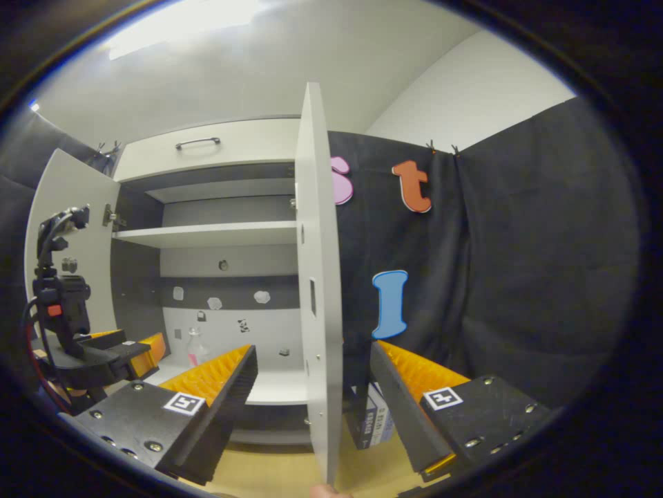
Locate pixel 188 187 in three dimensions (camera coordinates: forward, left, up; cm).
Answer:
(48.9, 38.4, 19.4)

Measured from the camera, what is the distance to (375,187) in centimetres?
81.3

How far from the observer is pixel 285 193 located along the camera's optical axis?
65.2 centimetres

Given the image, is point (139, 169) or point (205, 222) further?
point (205, 222)

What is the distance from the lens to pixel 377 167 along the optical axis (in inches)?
32.76

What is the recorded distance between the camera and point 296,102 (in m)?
1.344

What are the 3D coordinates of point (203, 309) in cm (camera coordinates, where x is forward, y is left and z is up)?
(59.6, 40.8, -22.1)

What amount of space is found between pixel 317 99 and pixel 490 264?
0.894m

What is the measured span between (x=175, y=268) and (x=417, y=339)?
3.109 ft

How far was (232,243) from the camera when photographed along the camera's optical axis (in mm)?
579

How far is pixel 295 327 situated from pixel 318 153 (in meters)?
0.621

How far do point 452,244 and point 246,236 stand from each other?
768mm

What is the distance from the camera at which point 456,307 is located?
0.801 meters

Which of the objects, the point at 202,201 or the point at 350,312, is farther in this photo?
the point at 350,312

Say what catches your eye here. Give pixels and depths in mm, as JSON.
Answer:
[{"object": "bottle", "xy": [197, 348], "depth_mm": 544}]

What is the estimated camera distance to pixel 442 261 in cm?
81.1

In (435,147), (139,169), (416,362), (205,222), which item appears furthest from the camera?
(435,147)

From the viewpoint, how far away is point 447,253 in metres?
0.811
